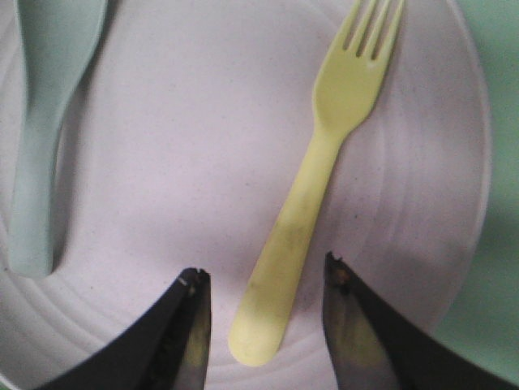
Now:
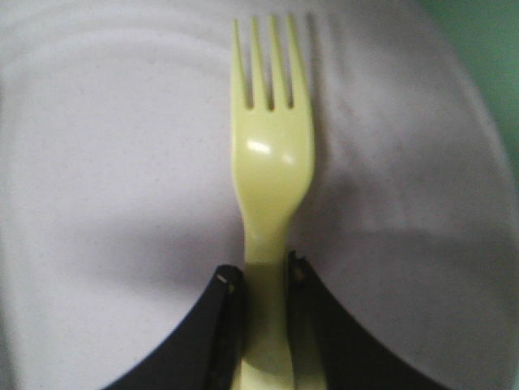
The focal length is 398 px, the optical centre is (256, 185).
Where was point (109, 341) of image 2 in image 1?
[162, 202]
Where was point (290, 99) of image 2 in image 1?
[349, 36]
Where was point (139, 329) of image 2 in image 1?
[188, 196]
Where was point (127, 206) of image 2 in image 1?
[204, 97]
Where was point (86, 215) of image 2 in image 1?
[170, 97]
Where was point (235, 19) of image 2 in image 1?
out of view
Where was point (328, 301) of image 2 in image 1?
on the gripper
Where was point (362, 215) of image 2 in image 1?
[379, 138]
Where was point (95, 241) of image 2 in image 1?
[172, 119]
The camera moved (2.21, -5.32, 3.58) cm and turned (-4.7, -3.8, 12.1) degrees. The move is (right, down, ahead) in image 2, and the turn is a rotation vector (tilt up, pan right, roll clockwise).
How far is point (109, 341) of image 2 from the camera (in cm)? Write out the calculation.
Match in image 1: (162, 202)
Lens distortion: small
With the camera's turn undone = (162, 202) rotated by (4.7, 3.8, -12.1) degrees = (192, 186)
Shift in y = 186 - 341 = -155 px
Pixels from centre = 186 - 185 = 1 px
Depth = (focal length * move down - pixels from centre * move ahead) / shift = (398 * (-5.32) - 1 * 3.58) / (-155) = (-2117.36 - 3.58) / (-155) = -2120.94 / (-155) = 13.7 cm
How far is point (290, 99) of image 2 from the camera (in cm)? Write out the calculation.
Match in image 1: (349, 36)
Lens distortion: small
With the camera's turn undone = (349, 36) rotated by (4.7, 3.8, -12.1) degrees = (342, -25)
Shift in y = -25 - 99 = -124 px
Pixels from centre = -25 - 185 = -210 px
Depth = (focal length * move down - pixels from centre * move ahead) / shift = (398 * (-5.32) - (-210) * 3.58) / (-124) = (-2117.36 - (-751.8)) / (-124) = -1365.56 / (-124) = 11.0 cm
